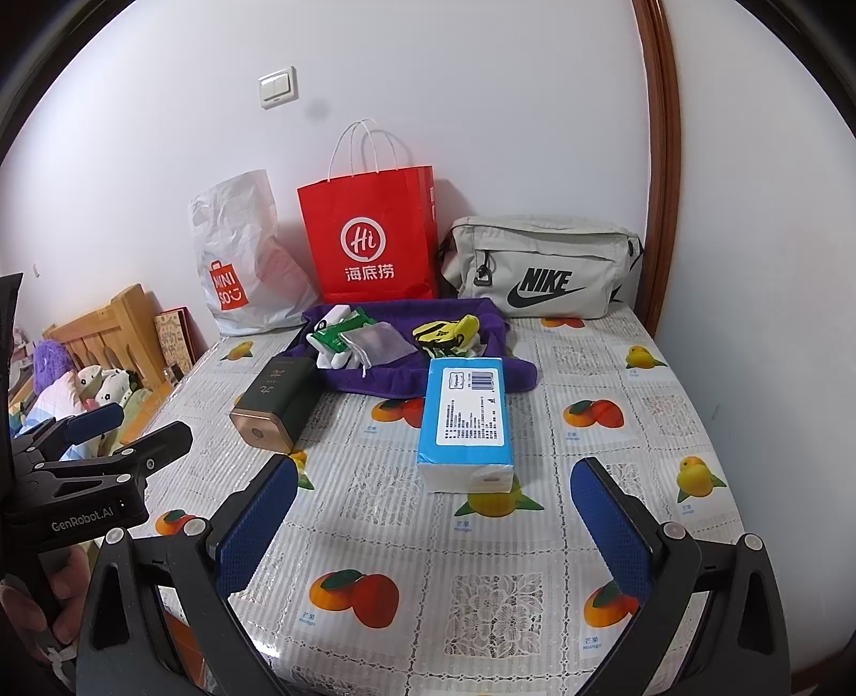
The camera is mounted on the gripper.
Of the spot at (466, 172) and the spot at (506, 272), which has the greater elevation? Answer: It's the spot at (466, 172).
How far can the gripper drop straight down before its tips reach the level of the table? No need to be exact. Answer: The drop is 19 centimetres.
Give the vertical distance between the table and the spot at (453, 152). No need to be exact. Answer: Its height is 30 centimetres.
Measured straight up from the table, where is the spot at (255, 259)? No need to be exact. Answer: It's 17 centimetres up.
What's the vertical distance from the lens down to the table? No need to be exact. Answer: The camera is at 30 centimetres.
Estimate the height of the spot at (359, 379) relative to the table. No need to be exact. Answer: Its height is 3 centimetres.
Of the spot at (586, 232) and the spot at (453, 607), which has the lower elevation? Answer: It's the spot at (453, 607).
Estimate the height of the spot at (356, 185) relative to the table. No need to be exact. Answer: It's 26 centimetres up.
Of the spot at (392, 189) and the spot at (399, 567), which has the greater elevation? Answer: The spot at (392, 189) is higher.
